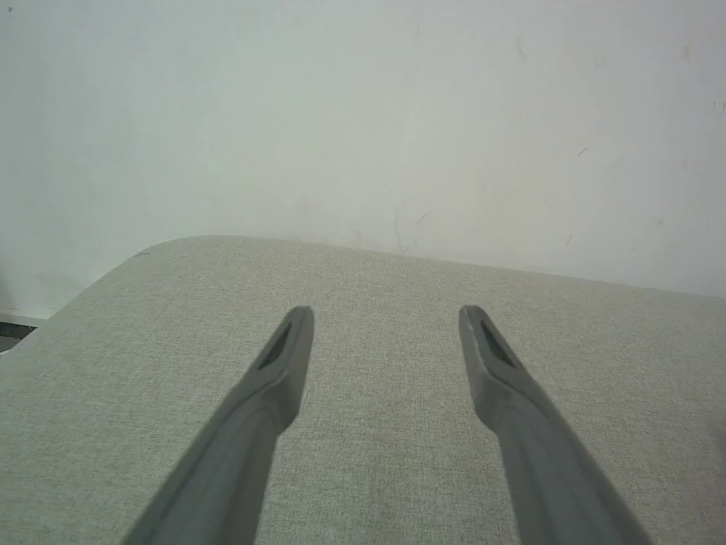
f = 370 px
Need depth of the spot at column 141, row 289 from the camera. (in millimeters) 352 millimeters
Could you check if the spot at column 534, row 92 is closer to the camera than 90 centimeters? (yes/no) yes
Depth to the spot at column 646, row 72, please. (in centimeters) 41.5 centimeters
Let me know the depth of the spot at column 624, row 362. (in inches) 10.7 inches
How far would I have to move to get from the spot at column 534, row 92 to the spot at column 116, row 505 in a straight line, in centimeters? 54.1 centimeters
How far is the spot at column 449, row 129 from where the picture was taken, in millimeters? 487 millimeters
